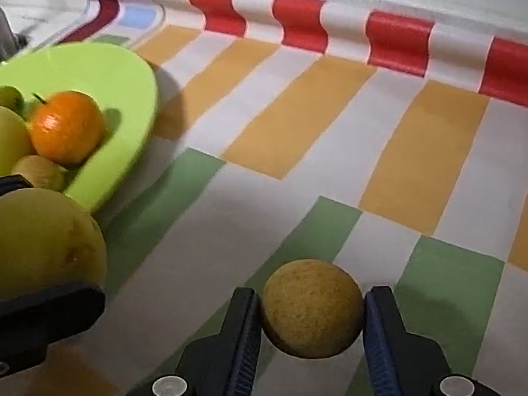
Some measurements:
Query: If detections are sorted by top-left-origin y in ascending order, which comes first, the small round tan fruit at (311, 309) or the large fruit at (34, 244)?
A: the large fruit
B: the small round tan fruit
Result: A
Query: If the large fruit at (34, 244) gets towed away from the middle of the image, which side goes first, right or left?
A: right
B: left
Result: B
Query: Which object has less sideways clearance from the picture's right border, the large fruit at (34, 244) or the small round tan fruit at (311, 309)?
A: the small round tan fruit
B: the large fruit
Result: A
Query: Scrolling through this picture from its lower end, which of the large fruit at (34, 244) or the small round tan fruit at (311, 309) do you come across first?
A: the small round tan fruit
B: the large fruit
Result: A
